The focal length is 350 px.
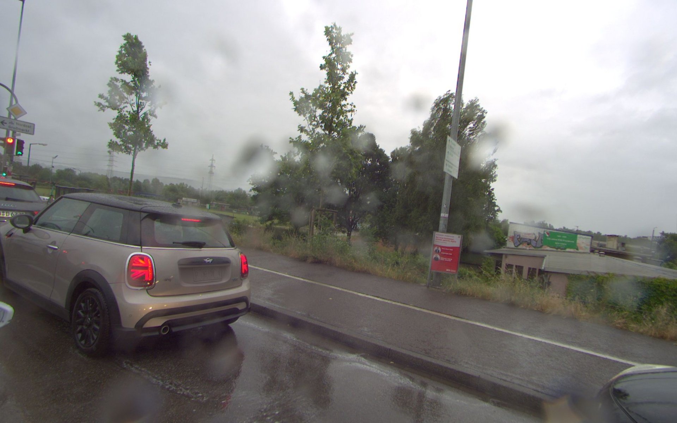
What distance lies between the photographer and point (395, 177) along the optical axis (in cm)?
3881

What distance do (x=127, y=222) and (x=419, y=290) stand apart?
5.86 m

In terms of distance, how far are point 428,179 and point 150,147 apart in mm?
26832

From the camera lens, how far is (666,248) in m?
73.0

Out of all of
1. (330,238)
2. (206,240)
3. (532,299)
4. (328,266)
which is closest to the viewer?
(206,240)

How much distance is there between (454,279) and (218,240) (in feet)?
22.3

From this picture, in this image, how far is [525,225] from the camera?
50.8 meters

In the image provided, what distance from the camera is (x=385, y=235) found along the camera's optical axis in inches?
1630

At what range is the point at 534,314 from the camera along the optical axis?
658 cm

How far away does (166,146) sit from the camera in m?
16.9

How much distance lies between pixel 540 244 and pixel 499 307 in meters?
49.8

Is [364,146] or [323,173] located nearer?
[364,146]

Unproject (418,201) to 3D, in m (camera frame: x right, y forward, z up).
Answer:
(7.66, 33.89, 1.85)

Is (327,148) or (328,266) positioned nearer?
(328,266)

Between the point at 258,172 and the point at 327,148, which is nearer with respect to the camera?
the point at 327,148

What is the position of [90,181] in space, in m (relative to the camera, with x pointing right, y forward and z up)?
(-14.74, 20.52, 2.26)

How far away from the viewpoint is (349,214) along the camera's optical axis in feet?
141

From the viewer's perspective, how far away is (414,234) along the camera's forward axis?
34.1 metres

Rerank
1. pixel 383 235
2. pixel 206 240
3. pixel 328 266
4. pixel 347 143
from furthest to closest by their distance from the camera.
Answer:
pixel 383 235, pixel 347 143, pixel 328 266, pixel 206 240

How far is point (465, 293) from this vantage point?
7.59 m

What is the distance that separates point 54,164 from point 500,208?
50.4m

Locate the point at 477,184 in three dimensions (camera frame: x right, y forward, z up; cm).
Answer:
(1401, 3541, 359)

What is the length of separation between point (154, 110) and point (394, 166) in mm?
28765
